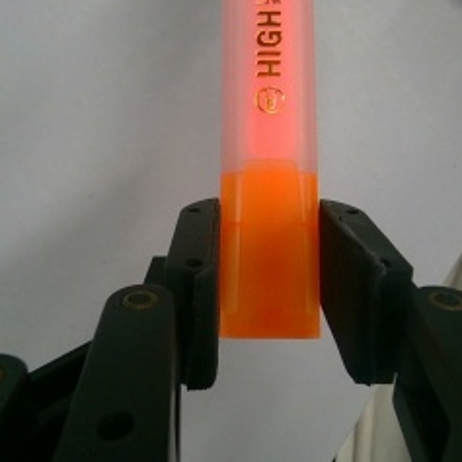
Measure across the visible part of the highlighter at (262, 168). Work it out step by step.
Actual size ≈ 2.1 cm
Edges: (223, 168), (316, 168)
Apparent size = 316 − 223 = 93 px
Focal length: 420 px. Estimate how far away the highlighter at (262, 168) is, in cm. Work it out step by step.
Depth = focal length × actual size / apparent size = 420 × 2.1 / 93 = 9.5 cm
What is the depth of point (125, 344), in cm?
6.1
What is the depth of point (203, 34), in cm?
16.1
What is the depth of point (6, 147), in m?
0.133
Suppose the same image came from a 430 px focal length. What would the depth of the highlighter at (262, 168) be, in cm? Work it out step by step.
Depth = focal length × actual size / apparent size = 430 × 2.1 / 93 = 9.7 cm
